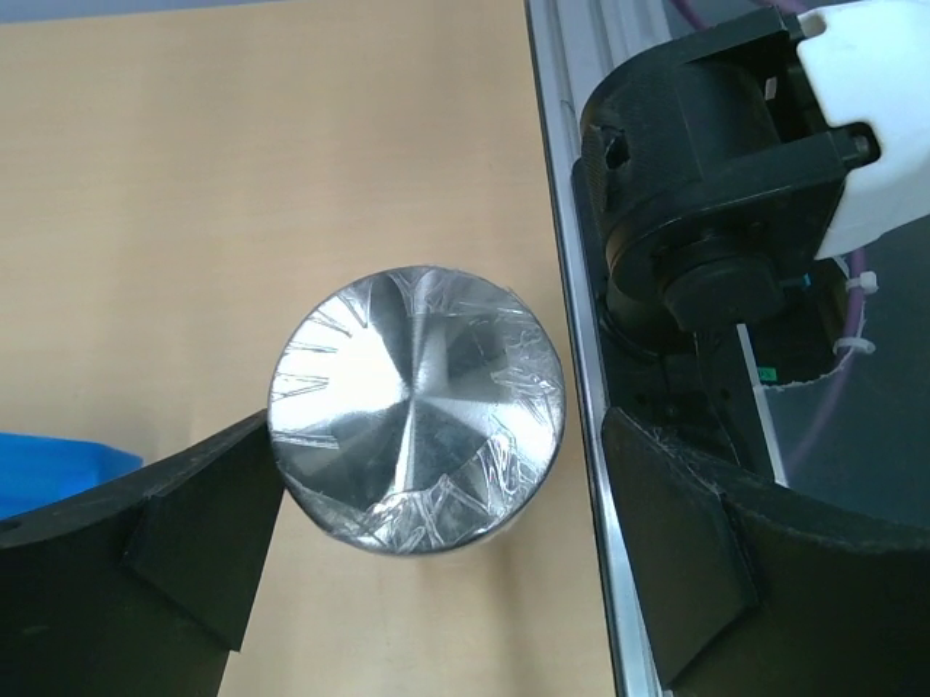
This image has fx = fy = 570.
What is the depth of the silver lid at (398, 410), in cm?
11.8
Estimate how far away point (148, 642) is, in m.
0.084
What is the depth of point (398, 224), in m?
0.323
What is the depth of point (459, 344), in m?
0.120
